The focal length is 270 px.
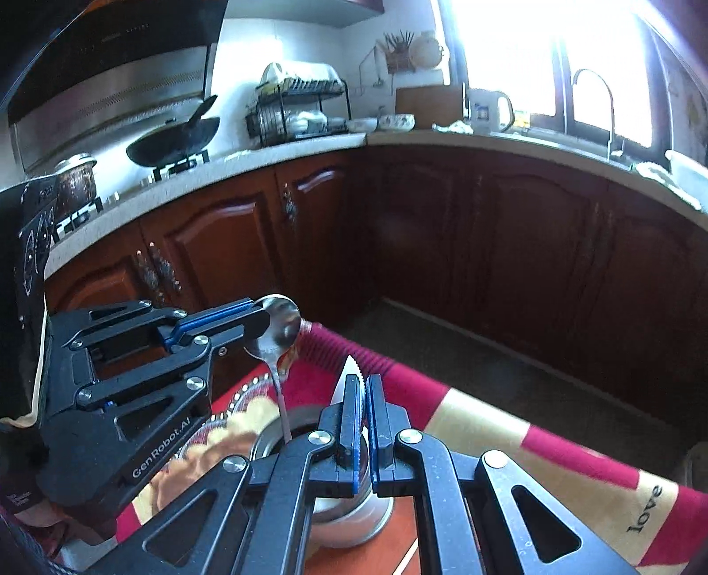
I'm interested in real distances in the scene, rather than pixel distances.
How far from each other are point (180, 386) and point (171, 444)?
0.081 ft

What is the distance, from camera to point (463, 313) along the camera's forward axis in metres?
1.02

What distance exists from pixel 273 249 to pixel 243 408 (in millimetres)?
552

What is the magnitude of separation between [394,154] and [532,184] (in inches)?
18.49

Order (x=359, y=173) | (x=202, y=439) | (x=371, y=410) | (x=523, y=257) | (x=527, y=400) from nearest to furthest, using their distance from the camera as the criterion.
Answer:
(x=371, y=410)
(x=202, y=439)
(x=523, y=257)
(x=527, y=400)
(x=359, y=173)

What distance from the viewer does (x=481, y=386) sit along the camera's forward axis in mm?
875

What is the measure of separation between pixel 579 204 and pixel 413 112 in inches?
40.27

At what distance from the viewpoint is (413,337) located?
3.642 feet

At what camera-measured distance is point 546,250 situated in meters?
0.65

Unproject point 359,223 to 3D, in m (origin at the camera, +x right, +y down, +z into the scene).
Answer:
(0.012, -0.354, 1.027)

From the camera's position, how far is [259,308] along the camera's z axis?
0.15 meters

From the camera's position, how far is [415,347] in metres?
1.06

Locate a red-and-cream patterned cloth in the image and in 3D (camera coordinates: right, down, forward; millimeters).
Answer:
(544, 446), at (179, 125, 191)

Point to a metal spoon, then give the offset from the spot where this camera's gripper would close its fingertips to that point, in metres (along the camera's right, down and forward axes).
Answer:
[277,327], offset (-0.050, -0.028, 0.034)

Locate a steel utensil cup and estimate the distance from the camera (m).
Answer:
(354,518), 0.141 m

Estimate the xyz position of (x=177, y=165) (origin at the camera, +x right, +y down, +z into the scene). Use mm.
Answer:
(-580, -482, 646)

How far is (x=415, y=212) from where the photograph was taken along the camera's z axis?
90.5 centimetres

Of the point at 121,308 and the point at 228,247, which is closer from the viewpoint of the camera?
the point at 121,308

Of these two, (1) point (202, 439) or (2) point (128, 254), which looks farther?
(2) point (128, 254)

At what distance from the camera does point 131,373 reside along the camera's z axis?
0.08 meters
